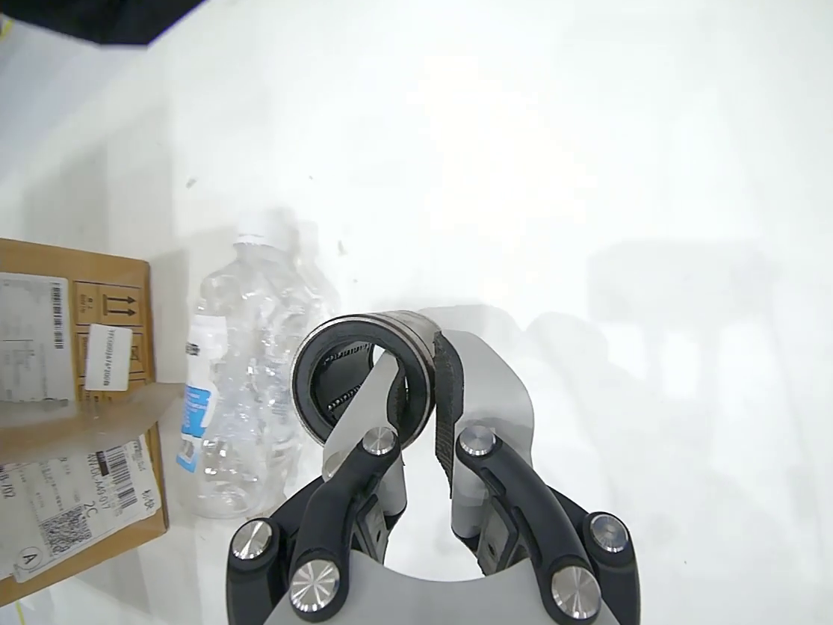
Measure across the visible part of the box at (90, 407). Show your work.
Actual size ≈ 23.0 cm
Opposite edges: (90, 253), (90, 567)
Size in pixels = 567 - 253 = 314 px
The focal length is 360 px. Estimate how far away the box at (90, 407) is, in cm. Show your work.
Distance from the camera = focal length × actual size / size in pixels = 360 × 23.0 / 314 = 26.4 cm
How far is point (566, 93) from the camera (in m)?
0.18
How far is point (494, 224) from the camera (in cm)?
19.4
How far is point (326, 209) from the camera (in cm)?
23.3
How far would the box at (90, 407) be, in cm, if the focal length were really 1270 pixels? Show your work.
Distance from the camera = focal length × actual size / size in pixels = 1270 × 23.0 / 314 = 93.0 cm
